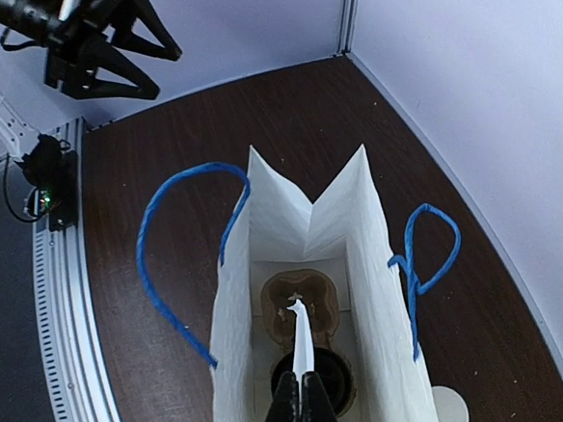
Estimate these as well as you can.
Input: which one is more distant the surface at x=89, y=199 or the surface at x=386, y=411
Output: I'd go with the surface at x=89, y=199.
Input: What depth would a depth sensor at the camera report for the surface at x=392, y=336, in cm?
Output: 24.2 centimetres.
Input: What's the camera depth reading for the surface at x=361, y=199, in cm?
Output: The camera is 29.2 centimetres from the surface at x=361, y=199.
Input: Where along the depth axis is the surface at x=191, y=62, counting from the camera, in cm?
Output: Depth: 70.5 centimetres.
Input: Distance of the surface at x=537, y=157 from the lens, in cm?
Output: Roughly 39.7 centimetres from the viewpoint.
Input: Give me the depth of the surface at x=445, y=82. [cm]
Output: Somewhere near 54.0 centimetres.
